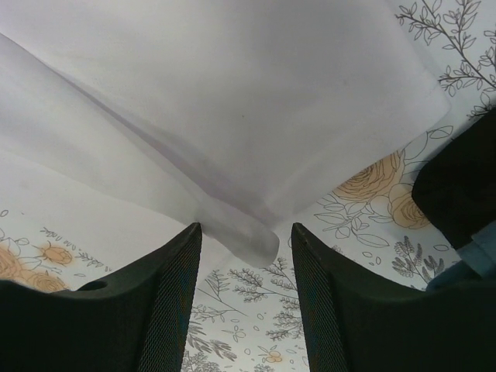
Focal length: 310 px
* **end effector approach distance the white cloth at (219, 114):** 4.2 centimeters
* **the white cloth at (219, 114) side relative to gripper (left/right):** Left
